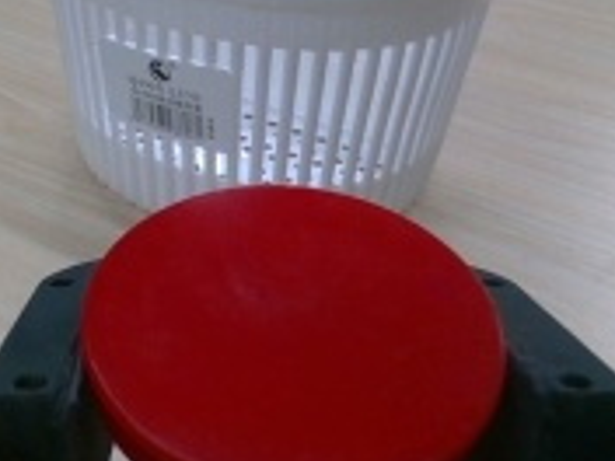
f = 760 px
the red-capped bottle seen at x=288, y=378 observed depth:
0.07 meters
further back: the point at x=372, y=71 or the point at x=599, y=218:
the point at x=599, y=218
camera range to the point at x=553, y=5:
0.48 meters
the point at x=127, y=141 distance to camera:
0.26 meters
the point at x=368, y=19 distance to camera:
0.22 meters
